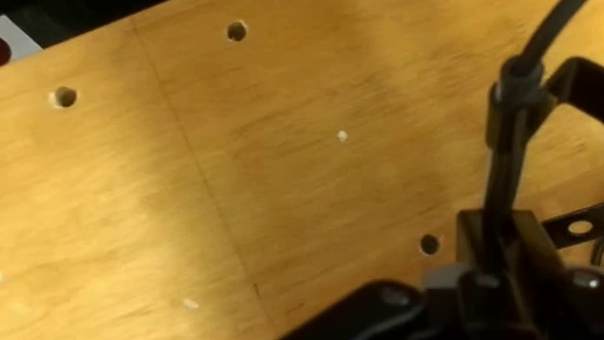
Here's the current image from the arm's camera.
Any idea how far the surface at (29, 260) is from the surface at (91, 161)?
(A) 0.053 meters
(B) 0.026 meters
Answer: A
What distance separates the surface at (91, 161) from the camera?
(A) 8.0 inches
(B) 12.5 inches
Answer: B
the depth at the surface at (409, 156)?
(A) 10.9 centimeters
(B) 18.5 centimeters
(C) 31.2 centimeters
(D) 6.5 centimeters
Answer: C
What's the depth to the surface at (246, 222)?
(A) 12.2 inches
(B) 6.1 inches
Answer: A
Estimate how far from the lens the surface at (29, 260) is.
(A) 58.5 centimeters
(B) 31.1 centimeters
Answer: B
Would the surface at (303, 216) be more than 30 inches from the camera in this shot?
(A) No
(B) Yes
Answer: A
